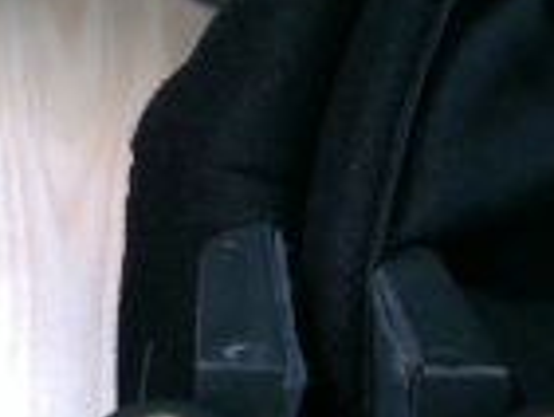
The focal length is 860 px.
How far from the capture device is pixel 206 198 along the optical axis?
0.10 m

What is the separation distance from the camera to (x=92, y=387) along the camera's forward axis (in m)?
0.21

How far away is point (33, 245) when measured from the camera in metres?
0.23

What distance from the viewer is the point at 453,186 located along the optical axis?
10.1 centimetres

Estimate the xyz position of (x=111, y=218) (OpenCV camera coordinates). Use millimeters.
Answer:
(-47, 3, 241)

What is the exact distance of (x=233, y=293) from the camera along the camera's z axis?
3.40 inches

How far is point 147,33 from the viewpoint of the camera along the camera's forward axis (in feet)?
0.91

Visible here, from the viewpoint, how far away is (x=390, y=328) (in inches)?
3.24

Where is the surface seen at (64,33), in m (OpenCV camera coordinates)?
(-0.069, -0.056, 0.274)

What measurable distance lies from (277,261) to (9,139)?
7.06 inches

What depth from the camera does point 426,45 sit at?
96 millimetres

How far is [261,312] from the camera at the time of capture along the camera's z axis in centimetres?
8.4

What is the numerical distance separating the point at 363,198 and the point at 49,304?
15.2cm

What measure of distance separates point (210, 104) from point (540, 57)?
43 millimetres

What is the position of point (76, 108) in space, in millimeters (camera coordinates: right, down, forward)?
(-62, -31, 259)
